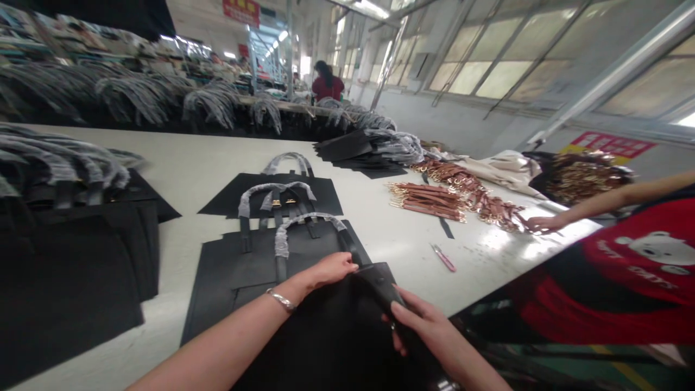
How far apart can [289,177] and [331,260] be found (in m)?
0.498

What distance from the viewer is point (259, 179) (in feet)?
2.083

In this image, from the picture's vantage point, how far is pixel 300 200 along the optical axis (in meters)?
0.558

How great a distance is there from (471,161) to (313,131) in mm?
1403

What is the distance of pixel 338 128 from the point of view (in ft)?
5.166

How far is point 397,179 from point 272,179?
0.584 metres

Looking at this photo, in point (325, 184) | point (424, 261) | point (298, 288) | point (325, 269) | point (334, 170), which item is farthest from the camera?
point (334, 170)

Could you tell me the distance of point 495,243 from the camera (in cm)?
57.0

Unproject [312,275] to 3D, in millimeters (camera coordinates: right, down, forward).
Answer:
(-61, 171, 283)

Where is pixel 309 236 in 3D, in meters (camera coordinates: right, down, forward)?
(-0.105, 0.137, 0.457)

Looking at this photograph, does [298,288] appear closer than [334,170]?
Yes

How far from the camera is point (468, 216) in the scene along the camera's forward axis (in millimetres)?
687

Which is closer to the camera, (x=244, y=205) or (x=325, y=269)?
(x=325, y=269)

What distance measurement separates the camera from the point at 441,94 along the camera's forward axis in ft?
11.031

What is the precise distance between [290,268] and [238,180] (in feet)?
1.537

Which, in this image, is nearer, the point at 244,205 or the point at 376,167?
the point at 244,205

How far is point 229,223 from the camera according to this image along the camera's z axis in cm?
44.6

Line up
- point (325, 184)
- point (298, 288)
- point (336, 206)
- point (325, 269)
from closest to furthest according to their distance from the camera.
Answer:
point (298, 288) → point (325, 269) → point (336, 206) → point (325, 184)

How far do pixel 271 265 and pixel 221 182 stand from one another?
1.483ft

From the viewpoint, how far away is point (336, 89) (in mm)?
2621

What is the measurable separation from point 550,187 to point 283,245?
2104 millimetres

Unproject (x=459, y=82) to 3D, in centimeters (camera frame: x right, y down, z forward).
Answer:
(191.2, -266.6, 295.3)

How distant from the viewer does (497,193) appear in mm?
1051
